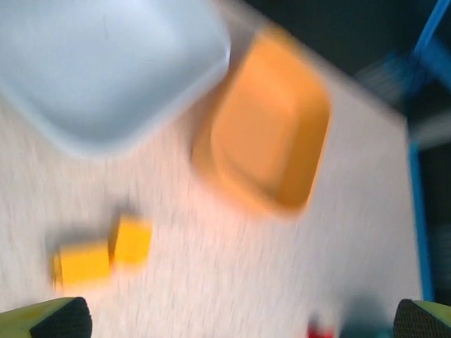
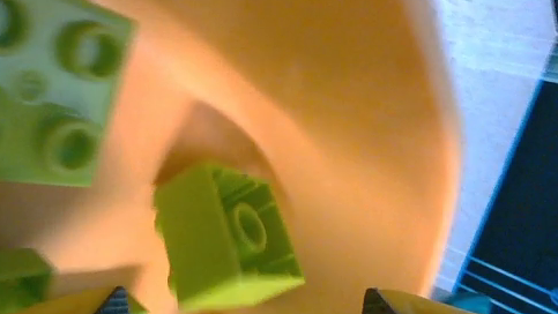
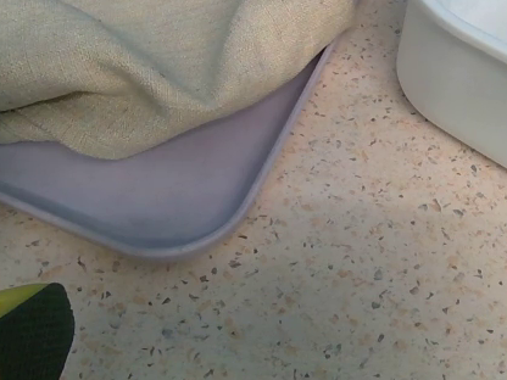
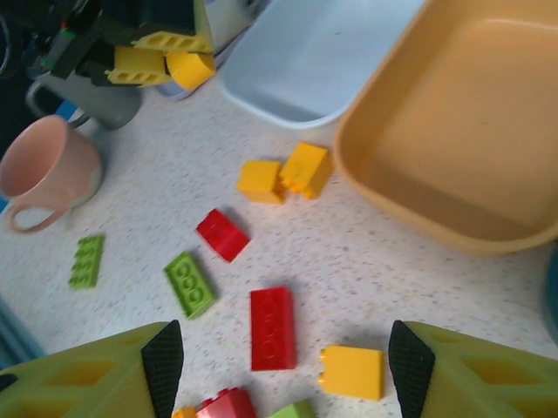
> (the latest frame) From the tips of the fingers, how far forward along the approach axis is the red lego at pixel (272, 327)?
13.7 cm
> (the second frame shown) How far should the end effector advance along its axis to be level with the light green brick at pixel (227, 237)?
1.8 cm
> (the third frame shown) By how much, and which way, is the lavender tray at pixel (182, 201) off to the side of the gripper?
4.5 cm left
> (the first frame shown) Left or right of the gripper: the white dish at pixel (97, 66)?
left
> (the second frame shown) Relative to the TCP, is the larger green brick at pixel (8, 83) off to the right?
no
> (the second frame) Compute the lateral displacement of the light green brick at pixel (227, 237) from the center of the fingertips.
0.4 cm left
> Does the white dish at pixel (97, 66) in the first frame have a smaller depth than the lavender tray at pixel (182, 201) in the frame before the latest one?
no
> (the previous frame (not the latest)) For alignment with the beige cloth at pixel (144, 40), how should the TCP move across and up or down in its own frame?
7.8 cm left, then 0.9 cm up
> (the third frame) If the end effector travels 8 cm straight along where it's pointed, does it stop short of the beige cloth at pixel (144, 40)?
yes
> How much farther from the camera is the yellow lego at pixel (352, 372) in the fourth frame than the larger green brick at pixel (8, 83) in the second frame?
16.0 cm
